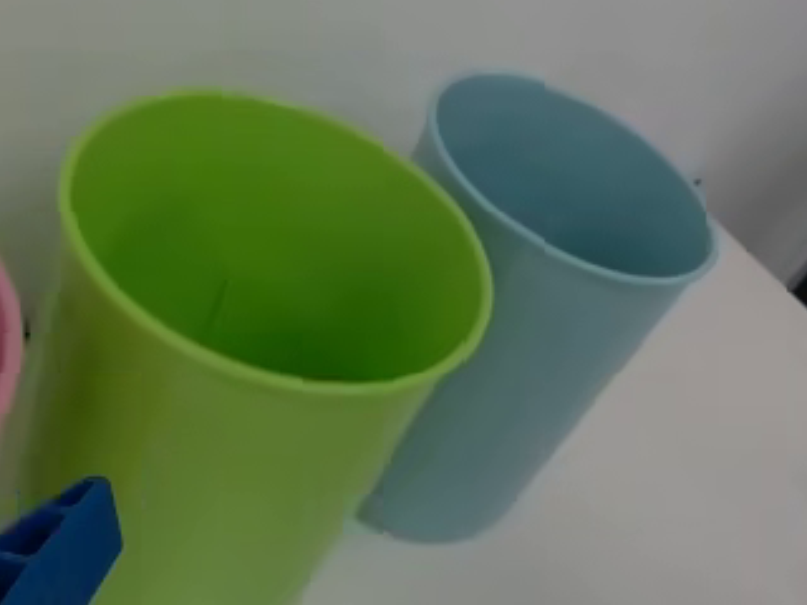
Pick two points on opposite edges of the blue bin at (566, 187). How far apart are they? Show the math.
Physical size ≈ 22.0 cm
Opposite edges: (522, 486), (580, 102)
Size in the image = √((580 − 522)² + (486 − 102)²) = 388 px
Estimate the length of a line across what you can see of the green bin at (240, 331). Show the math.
Physical size ≈ 13.4 cm
Opposite edges: (34, 368), (398, 438)
Size in the image = √((398 − 34)² + (438 − 368)²) = 371 px
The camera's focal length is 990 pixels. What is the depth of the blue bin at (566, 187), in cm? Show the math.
Distance from the camera = focal length × physical size ÷ size in the image = 990 × 22.0 ÷ 388 = 56.1 cm
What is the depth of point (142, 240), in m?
0.428
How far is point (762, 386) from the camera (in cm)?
84.0
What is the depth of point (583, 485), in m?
0.658
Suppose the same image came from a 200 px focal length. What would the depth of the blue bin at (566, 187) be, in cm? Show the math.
Distance from the camera = focal length × physical size ÷ size in the image = 200 × 22.0 ÷ 388 = 11.3 cm
